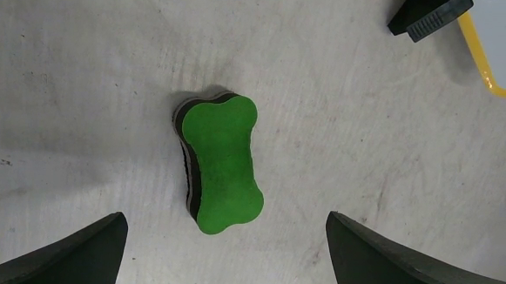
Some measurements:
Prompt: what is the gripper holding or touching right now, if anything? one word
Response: nothing

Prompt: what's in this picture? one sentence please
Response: a green and black eraser-like block with rounded, bone-shaped ends sits on a scuffed, pale grey surface.

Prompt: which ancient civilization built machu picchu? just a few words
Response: the inca

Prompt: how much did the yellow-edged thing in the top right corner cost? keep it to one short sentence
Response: i can't tell its price from a photo.

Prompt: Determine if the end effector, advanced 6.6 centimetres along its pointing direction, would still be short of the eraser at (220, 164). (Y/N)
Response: N

